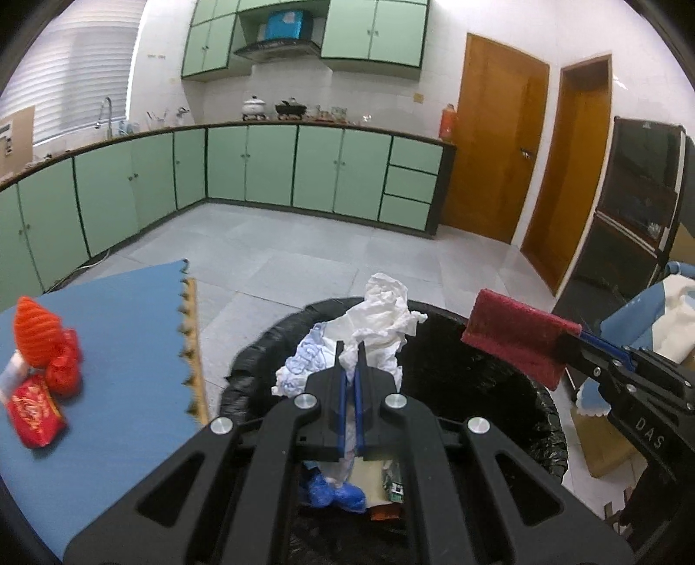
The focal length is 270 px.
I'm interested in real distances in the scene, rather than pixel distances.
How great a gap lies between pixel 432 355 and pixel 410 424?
289 mm

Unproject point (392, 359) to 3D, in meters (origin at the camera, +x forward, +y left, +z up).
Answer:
(0.130, -0.022, -0.038)

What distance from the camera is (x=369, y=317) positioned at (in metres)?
0.145

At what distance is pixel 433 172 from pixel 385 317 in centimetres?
193.4

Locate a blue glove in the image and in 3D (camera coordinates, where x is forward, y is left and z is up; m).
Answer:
[335, 495], at (0.275, 0.020, -0.281)

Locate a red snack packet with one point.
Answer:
(35, 413)

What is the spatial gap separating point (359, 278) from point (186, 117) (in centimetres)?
258.8

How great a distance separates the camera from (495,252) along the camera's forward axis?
2.081 m

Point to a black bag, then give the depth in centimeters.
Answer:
(543, 417), 20.0 centimeters

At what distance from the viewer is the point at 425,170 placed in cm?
178.5

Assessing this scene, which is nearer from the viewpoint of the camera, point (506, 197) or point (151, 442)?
point (151, 442)

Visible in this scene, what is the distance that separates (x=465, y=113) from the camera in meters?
1.905

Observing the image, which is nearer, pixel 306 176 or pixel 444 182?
pixel 444 182

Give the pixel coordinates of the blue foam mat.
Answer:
(108, 330)

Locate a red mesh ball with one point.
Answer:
(65, 370)

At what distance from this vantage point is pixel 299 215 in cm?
215.4

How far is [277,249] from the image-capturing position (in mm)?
1590

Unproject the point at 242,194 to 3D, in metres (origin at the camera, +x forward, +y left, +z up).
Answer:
(2.184, 0.970, 0.818)

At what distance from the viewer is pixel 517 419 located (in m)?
0.236

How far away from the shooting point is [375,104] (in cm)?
203.7

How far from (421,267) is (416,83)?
5.738 ft

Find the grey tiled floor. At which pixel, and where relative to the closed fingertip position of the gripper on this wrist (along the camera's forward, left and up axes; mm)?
[303,247], offset (1518, 287, 269)

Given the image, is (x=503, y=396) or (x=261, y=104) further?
(x=261, y=104)
